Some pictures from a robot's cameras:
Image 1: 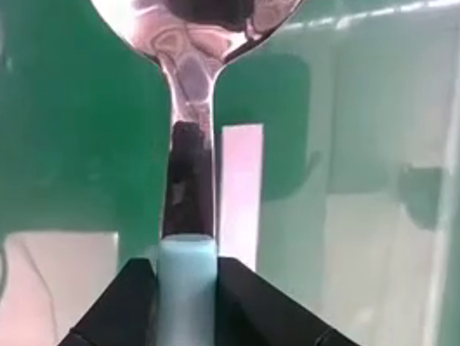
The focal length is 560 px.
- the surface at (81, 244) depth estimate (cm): 13
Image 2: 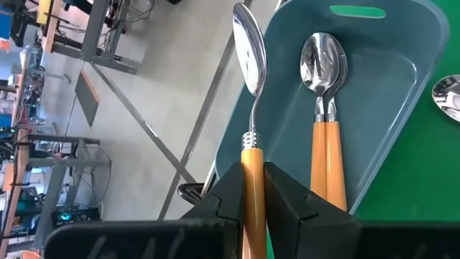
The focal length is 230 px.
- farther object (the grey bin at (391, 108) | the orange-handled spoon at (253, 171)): grey bin
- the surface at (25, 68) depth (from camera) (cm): 392
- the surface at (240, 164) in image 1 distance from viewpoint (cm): 14
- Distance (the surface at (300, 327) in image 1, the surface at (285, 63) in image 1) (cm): 7
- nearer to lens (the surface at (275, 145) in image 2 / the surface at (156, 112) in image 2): surface at (275, 145) in image 2
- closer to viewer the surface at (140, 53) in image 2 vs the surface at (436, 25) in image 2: surface at (436, 25) in image 2
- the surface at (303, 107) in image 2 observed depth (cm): 28
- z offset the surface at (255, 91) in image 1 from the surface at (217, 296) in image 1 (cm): 4
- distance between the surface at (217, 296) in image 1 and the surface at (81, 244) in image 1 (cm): 5
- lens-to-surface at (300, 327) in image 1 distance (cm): 8
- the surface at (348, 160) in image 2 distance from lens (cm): 24
